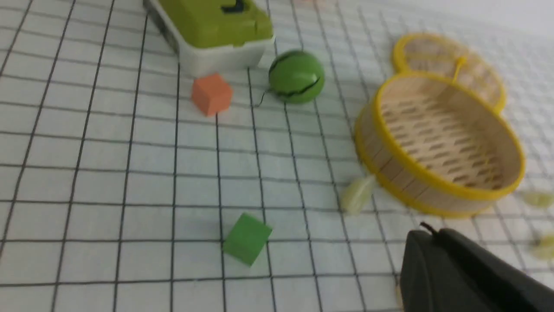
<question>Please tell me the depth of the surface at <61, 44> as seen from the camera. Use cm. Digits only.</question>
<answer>42.1</answer>
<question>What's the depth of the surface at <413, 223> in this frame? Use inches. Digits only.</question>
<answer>16.6</answer>
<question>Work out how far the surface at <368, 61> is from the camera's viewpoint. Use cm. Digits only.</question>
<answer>52.0</answer>
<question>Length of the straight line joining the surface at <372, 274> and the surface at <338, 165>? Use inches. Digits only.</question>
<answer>4.7</answer>
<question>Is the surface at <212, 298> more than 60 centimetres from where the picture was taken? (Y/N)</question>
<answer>N.</answer>
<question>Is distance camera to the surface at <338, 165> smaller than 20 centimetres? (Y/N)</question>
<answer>N.</answer>
